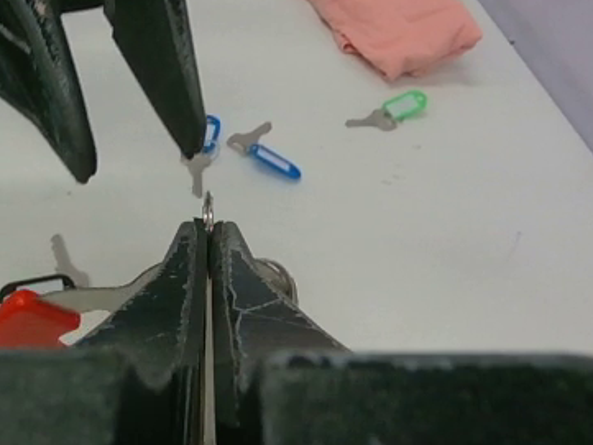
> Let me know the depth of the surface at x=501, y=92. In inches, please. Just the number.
28.1
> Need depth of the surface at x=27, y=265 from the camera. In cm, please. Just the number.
41.3
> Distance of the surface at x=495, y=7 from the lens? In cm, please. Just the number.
84.2
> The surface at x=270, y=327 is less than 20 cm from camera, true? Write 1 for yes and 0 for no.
1
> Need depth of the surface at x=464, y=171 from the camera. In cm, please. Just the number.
60.9
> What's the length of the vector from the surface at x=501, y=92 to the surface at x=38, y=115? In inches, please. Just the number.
24.8
